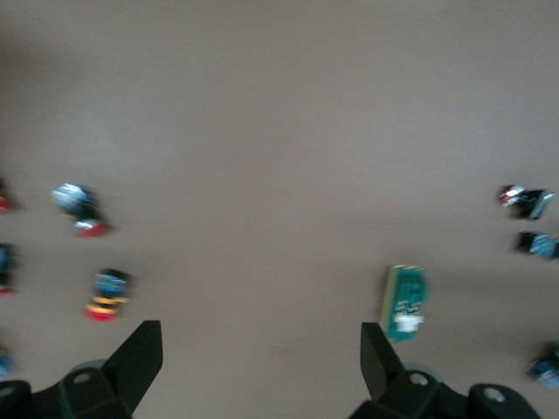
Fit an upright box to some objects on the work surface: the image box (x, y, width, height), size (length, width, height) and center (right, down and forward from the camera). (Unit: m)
1. small toy figurine: [52, 183, 58, 54]; [0.087, 0.043, 0.029]; [-0.296, 0.001, 0.513] m
2. small toy figurine: [86, 269, 44, 52]; [0.081, 0.047, 0.032]; [-0.263, 0.131, 0.527] m
3. small toy figurine: [500, 185, 55, 35]; [0.069, 0.051, 0.034]; [0.411, -0.012, 0.560] m

